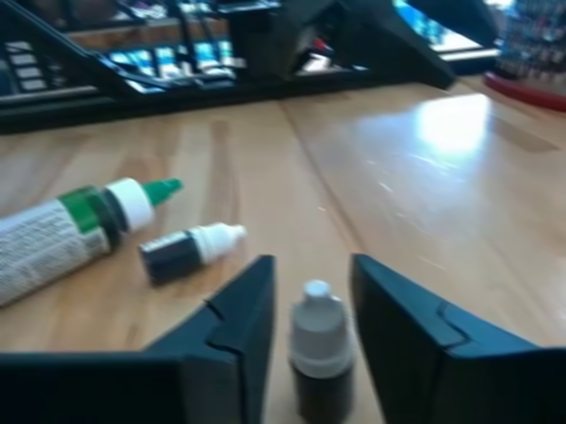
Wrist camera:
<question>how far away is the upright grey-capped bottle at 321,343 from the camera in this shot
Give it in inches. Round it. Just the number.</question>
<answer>4</answer>
